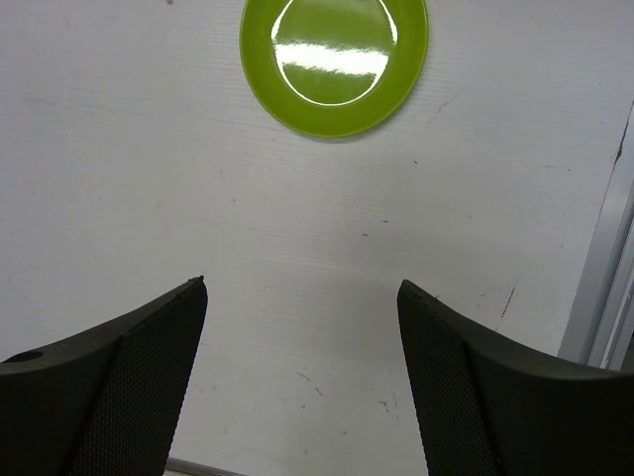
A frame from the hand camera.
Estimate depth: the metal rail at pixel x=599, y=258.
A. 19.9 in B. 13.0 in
B. 13.0 in
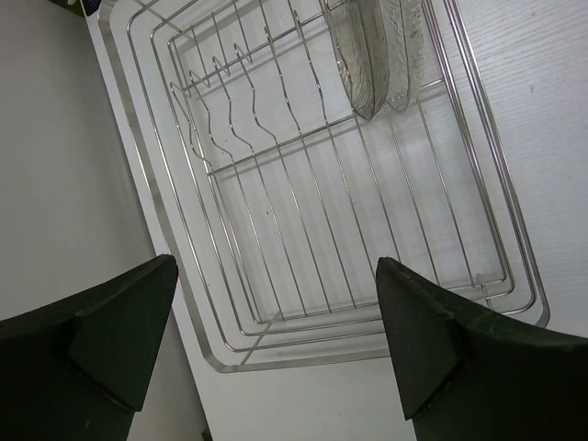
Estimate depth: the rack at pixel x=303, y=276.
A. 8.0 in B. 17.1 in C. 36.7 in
B. 17.1 in
